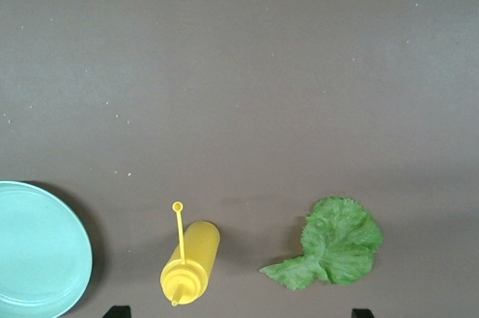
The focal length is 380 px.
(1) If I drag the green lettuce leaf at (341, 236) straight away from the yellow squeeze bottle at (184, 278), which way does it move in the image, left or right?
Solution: right
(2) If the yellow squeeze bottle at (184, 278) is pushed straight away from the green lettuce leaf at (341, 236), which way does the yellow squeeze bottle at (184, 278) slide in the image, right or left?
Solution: left
